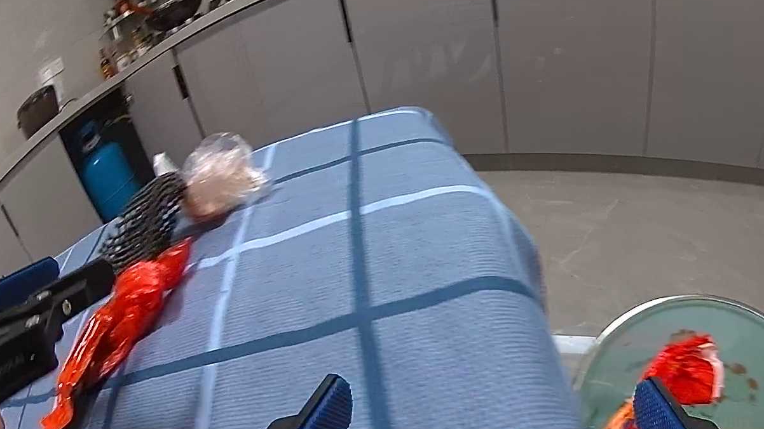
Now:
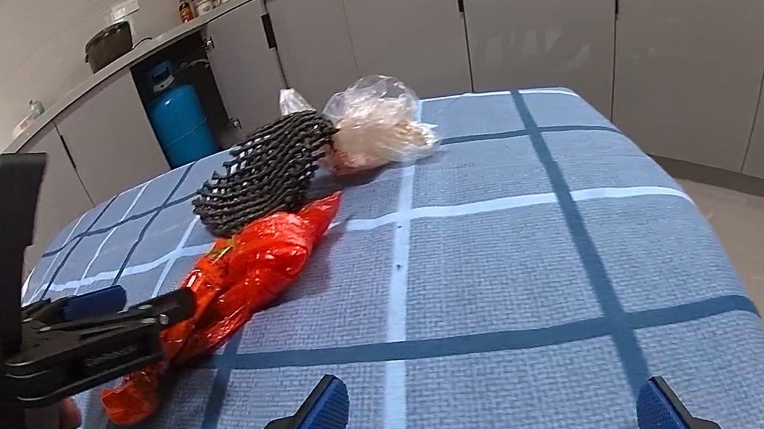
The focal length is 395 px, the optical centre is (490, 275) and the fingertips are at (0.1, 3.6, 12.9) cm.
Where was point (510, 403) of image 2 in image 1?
[274, 389]
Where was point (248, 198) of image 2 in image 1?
[134, 251]
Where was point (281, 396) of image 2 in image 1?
[145, 400]
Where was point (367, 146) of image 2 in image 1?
[214, 195]
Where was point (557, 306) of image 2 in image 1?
[323, 307]
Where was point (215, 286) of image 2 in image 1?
[107, 324]
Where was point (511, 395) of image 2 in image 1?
[277, 382]
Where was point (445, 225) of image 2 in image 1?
[261, 253]
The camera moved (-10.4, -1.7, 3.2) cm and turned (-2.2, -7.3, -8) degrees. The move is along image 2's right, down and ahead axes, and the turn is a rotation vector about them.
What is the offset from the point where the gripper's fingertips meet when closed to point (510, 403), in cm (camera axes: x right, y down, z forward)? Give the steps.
In image 1: (274, 389)
Lens distortion: too large to triangulate
Estimated depth ≈ 15.8 cm
Right of the camera ≈ 0.8 cm
Down from the camera ≈ 5.3 cm
Offset = (right, down, depth) − fingertips = (0.8, 5.3, 15.8) − (0.1, 3.6, 12.9) = (0.7, 1.7, 2.9) cm
Between the fingers? no
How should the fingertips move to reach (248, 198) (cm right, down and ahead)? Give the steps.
In image 1: (134, 251)
Lens distortion: too large to triangulate
Estimated depth ≈ 24.6 cm
Right of the camera ≈ -17.7 cm
Down from the camera ≈ -5.7 cm
Offset = (right, down, depth) − fingertips = (-17.7, -5.7, 24.6) − (0.1, 3.6, 12.9) = (-17.8, -9.3, 11.7) cm
Between the fingers? no
